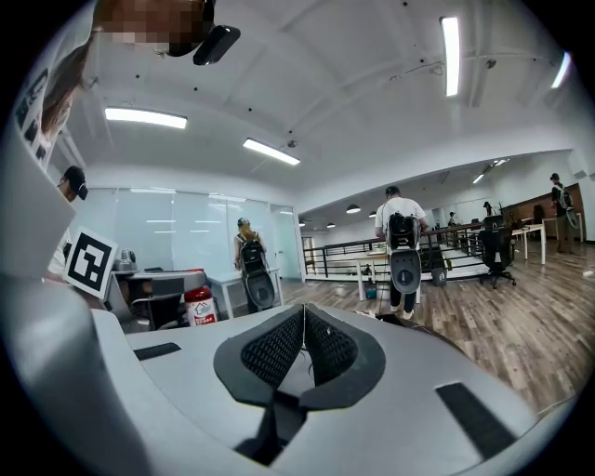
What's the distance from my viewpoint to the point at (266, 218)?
about 3.41 meters
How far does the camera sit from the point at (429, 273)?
about 2.27 meters
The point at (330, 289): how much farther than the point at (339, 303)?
about 0.84 meters
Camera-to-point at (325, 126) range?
about 2.66 meters
